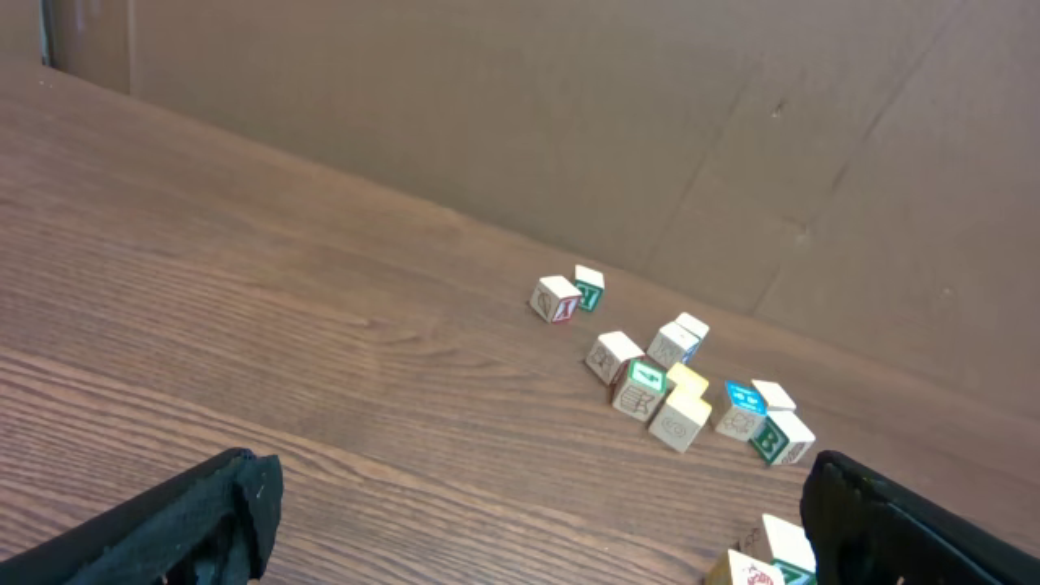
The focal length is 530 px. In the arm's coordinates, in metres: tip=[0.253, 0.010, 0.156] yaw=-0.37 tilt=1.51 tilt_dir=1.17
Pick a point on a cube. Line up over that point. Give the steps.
Cube: at (782, 441)
Where the gripper would land: below the picture
Gap right in the picture ≈ 0.265 m
Gap up in the picture ≈ 0.226 m
Picture right, in the arm's axes = (cos(yaw), sin(yaw)) = (cos(-0.37), sin(-0.37)) = (0.932, -0.362)
Picture up, in the arm's axes = (-sin(yaw), cos(yaw)) = (0.362, 0.932)
Move = gap right × picture right + gap up × picture up = 0.265 × (0.932, -0.362) + 0.226 × (0.362, 0.932) = (0.329, 0.115) m
Target = tip + move = (0.253, 0.010) + (0.329, 0.115) = (0.582, 0.125) m
Distance to move = √(0.329² + 0.115²) = 0.349 m
Already lined up (within 0.02 m)? 0.349 ≥ 0.02, so no
